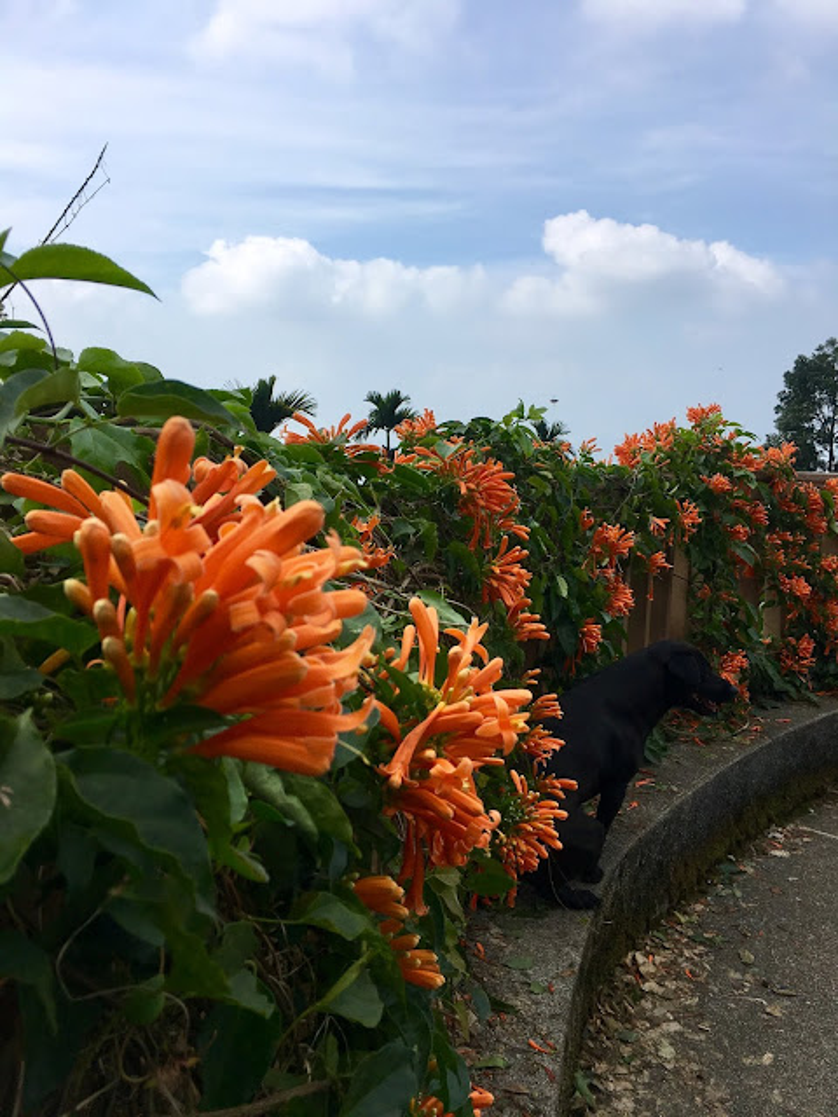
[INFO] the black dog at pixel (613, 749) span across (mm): 210
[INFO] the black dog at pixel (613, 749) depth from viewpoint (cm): 320.5
